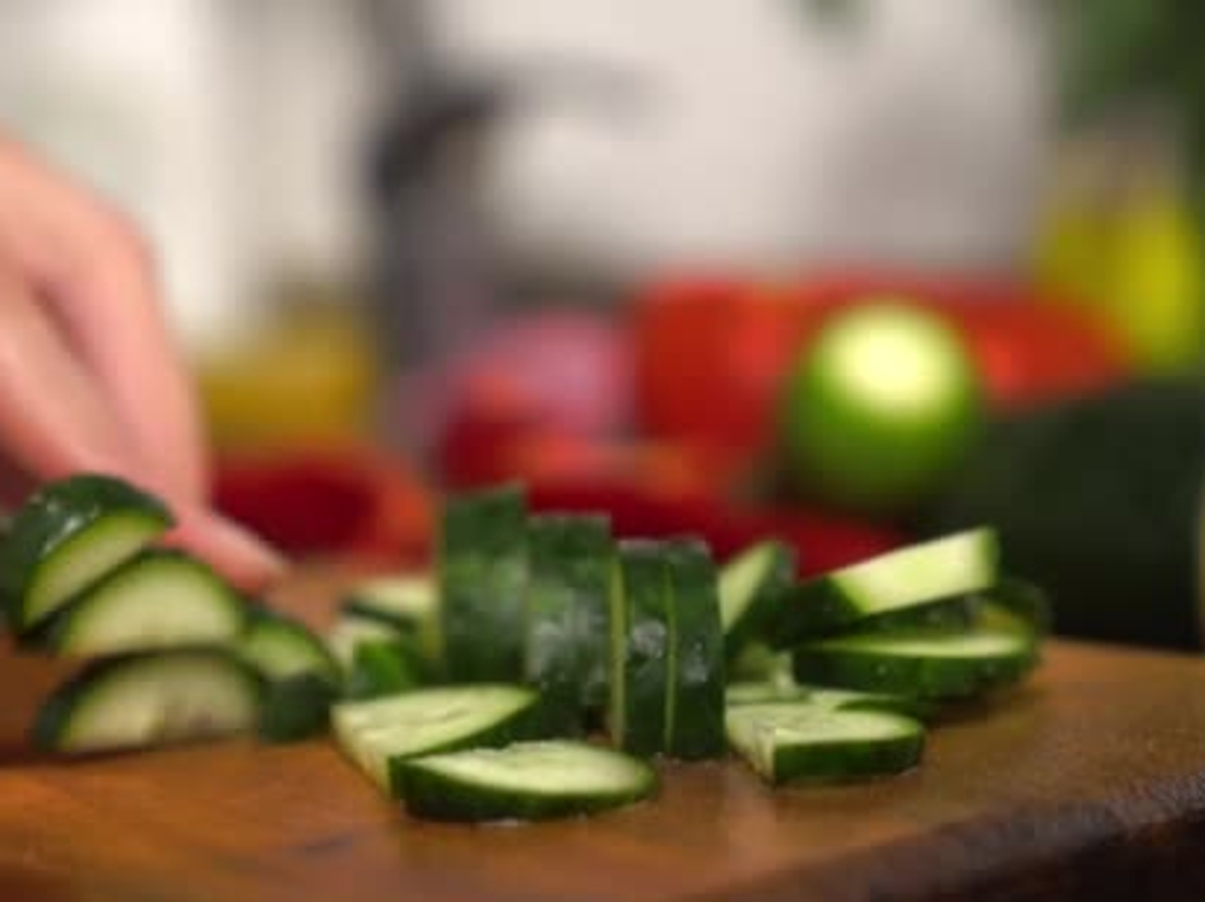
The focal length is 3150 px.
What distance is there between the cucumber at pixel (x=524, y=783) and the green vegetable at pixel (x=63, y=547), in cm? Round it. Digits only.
10

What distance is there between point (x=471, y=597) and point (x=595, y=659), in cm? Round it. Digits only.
3

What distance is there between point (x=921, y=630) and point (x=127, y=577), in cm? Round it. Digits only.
14

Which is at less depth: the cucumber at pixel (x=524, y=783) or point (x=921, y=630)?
cucumber at pixel (x=524, y=783)

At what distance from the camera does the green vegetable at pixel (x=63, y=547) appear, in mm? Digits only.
519

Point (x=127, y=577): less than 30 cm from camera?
No

